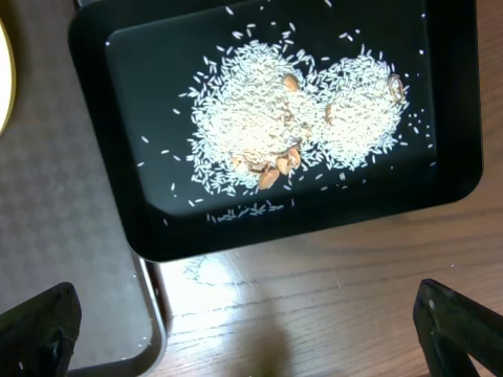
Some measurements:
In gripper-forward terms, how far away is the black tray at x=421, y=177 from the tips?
Along where the gripper points, the separation between its tips and the black tray at x=421, y=177 is 7.8 in.
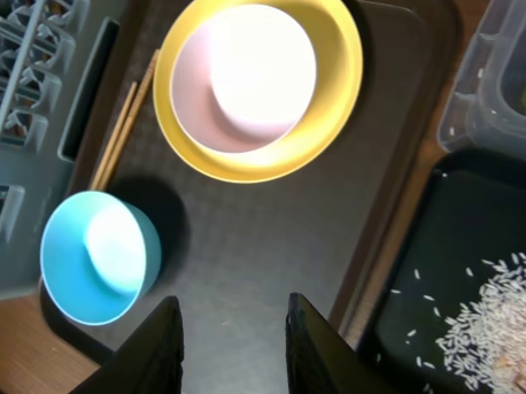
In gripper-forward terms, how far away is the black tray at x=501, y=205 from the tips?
Along where the gripper points, the separation between its tips and the black tray at x=501, y=205 is 6.5 in.
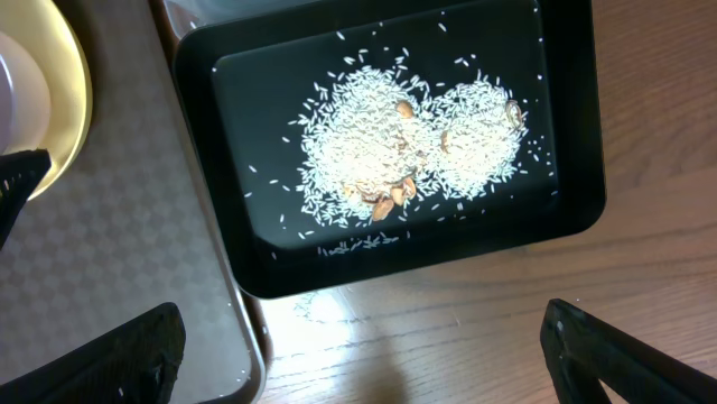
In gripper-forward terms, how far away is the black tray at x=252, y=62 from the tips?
Along where the gripper points, the separation between its tips and the black tray at x=252, y=62 is 8.4 in.
